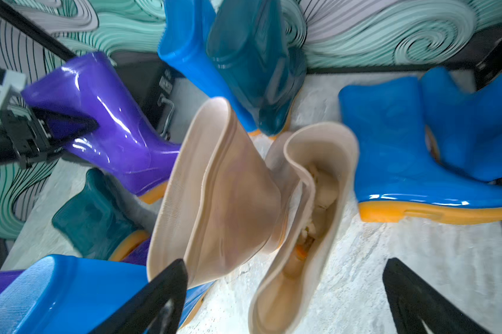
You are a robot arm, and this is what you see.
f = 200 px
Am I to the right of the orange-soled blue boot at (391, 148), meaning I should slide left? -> nope
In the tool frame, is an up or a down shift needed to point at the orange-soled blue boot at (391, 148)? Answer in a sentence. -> In the gripper frame, the vertical direction toward the orange-soled blue boot at (391, 148) is down.
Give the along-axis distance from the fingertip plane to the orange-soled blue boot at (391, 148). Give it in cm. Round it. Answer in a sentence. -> Along where the gripper points, the separation between its tips and the orange-soled blue boot at (391, 148) is 28 centimeters.
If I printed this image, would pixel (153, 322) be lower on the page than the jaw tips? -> Yep.
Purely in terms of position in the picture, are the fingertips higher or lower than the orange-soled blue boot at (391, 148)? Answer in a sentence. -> In the picture, the fingertips appear lower than the orange-soled blue boot at (391, 148).
